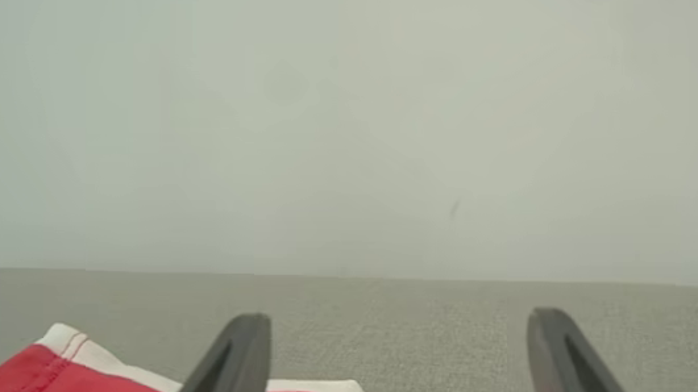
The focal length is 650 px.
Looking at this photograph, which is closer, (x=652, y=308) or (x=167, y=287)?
(x=652, y=308)

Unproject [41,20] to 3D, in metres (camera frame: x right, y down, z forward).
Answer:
(-0.295, -0.166, 0.695)

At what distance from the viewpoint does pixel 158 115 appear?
681mm

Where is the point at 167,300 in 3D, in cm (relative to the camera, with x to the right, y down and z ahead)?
(-13.1, 7.6, 47.9)

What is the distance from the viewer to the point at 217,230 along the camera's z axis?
0.70 metres

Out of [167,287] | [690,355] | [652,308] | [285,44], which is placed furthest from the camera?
[285,44]

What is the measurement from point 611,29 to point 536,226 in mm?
174

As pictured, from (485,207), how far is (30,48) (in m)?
0.48

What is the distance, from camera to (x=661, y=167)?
52.9 centimetres

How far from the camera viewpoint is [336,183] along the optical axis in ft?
2.09

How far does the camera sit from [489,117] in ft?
1.86

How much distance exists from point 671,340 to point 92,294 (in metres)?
0.41

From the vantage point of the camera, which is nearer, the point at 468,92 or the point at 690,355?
the point at 690,355

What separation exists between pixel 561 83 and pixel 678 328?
25.9 cm

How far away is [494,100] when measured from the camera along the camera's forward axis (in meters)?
0.56

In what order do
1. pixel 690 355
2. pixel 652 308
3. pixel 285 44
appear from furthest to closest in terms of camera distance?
pixel 285 44
pixel 652 308
pixel 690 355

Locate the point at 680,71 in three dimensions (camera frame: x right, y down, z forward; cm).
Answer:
(26.0, -9.9, 50.5)

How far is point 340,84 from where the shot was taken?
0.61 metres

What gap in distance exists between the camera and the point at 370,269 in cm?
65.1

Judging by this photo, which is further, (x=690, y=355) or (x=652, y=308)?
(x=652, y=308)

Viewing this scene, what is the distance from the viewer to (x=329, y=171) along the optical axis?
2.084 feet

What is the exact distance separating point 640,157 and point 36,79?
595 mm

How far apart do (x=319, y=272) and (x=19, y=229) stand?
37.2 centimetres
